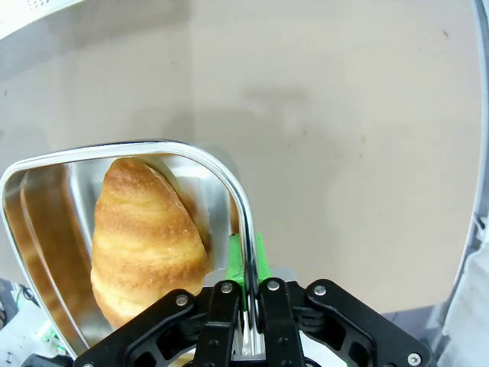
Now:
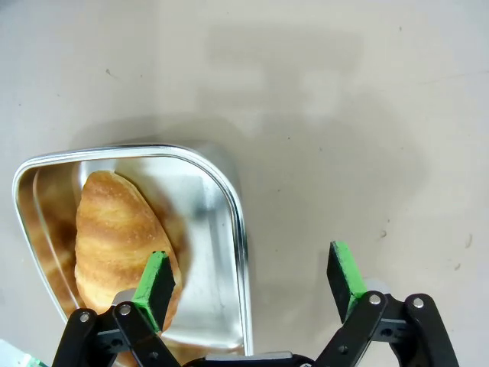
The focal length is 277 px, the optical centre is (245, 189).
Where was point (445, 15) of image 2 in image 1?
[323, 29]
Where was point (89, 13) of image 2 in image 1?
[163, 37]
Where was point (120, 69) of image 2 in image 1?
[180, 62]
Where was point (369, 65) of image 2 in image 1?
[285, 56]
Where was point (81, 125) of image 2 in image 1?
[157, 87]
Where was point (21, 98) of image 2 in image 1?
[118, 75]
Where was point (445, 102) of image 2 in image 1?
[326, 68]
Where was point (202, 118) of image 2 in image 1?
[217, 82]
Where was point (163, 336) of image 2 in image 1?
hidden
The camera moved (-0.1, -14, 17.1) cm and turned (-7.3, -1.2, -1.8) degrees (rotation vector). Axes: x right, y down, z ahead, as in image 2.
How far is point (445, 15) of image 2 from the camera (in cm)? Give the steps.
In image 1: (323, 29)
Lens distortion: too large to triangulate
Depth by eye: about 10.6 cm
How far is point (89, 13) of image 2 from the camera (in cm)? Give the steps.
In image 1: (163, 37)
Lens distortion: too large to triangulate
Depth by eye: about 12.4 cm
